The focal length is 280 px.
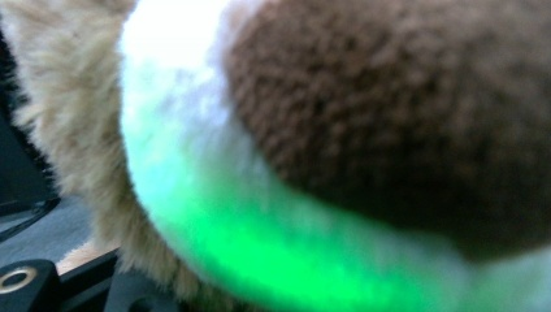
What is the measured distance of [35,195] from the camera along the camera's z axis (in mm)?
1403

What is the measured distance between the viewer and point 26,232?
1303mm

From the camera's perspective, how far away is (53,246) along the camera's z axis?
1248 mm

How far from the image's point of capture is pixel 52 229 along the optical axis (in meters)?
1.324

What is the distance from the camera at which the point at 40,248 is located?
1.233m

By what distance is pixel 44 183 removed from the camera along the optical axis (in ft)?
4.666
